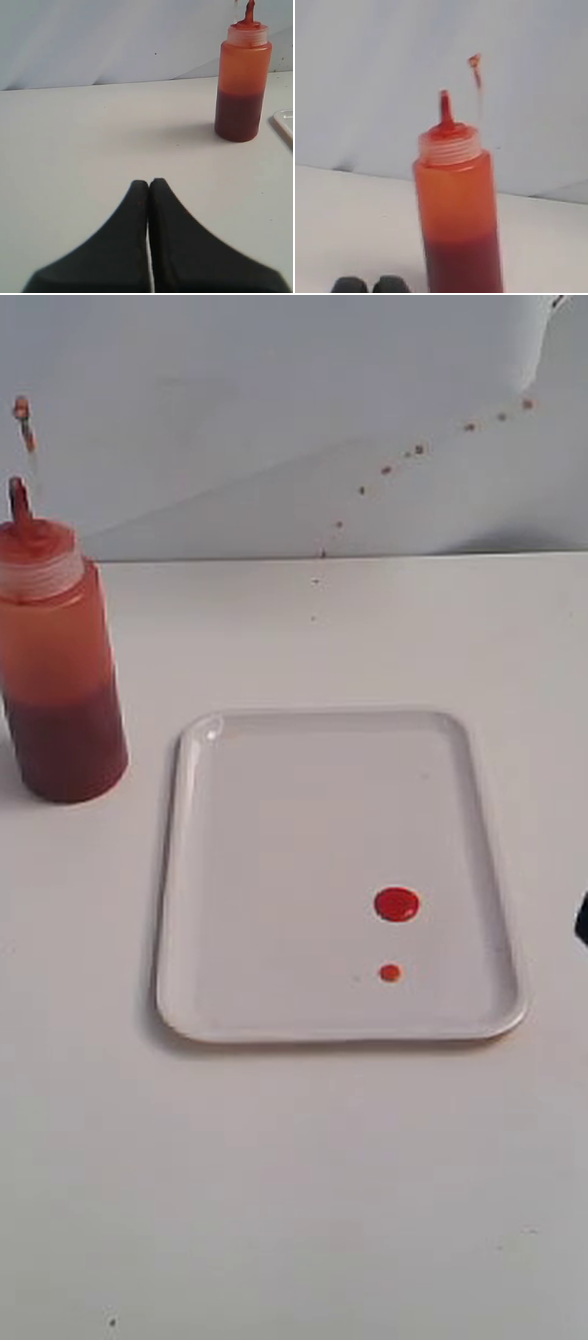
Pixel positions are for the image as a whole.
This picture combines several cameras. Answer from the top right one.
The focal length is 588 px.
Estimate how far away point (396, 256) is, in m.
0.68
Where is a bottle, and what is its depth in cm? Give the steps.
Location: (459, 227)
Edge pixels: (418, 211), (496, 201)
Apparent size = sqrt((496 - 418)^2 + (211 - 201)^2) = 79 px
True size ≈ 6.7 cm
Depth = focal length * true size / apparent size = 588 * 6.7 / 79 = 49.9 cm
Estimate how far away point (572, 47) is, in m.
0.64
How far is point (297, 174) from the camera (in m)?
1.05
